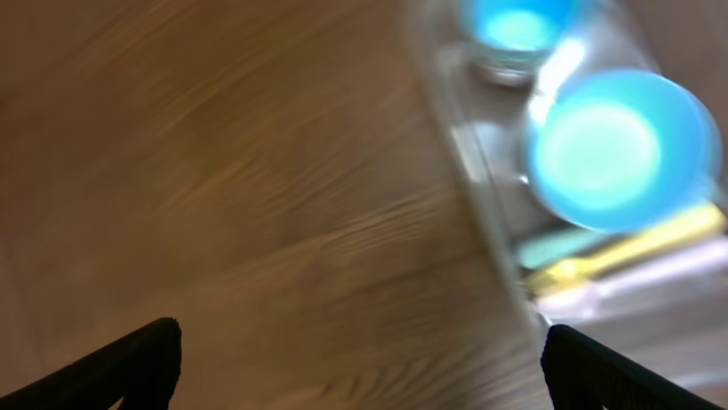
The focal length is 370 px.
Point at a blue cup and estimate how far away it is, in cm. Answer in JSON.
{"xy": [622, 163], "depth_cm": 30.7}
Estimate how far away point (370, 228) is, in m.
0.401
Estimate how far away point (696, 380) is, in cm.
31.7
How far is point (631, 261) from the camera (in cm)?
32.6
